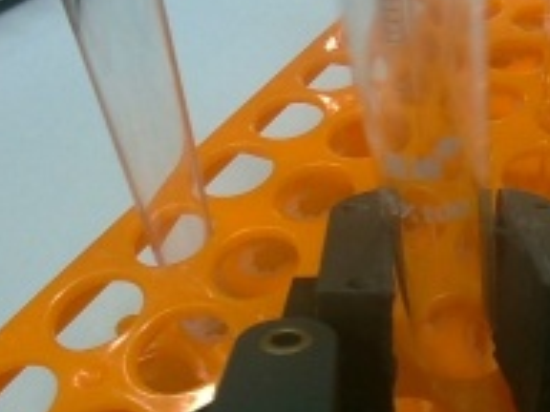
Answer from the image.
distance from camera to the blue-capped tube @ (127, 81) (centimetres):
10.9
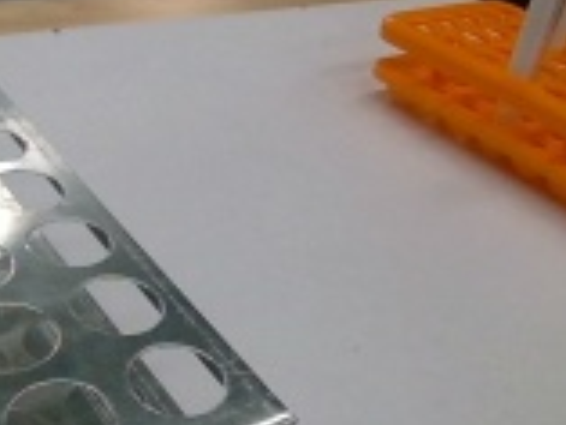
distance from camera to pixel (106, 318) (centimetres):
16.1
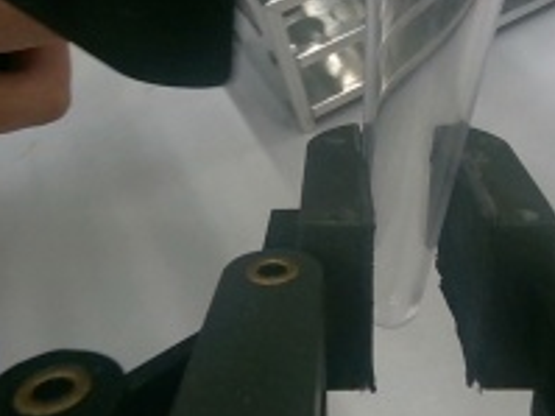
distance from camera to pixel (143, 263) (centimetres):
26.7
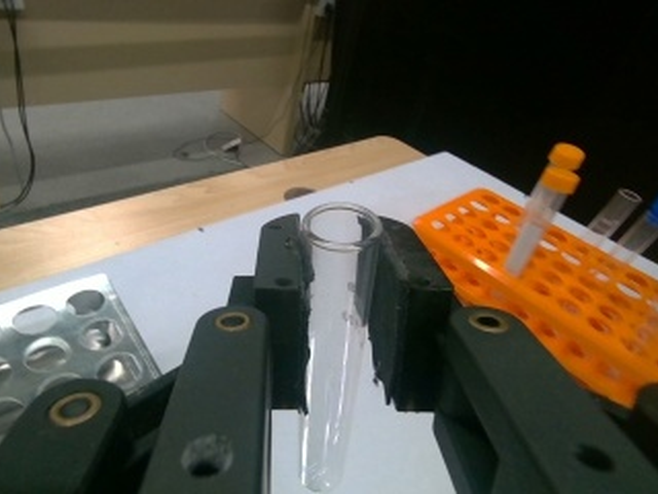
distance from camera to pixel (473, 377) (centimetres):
6.5
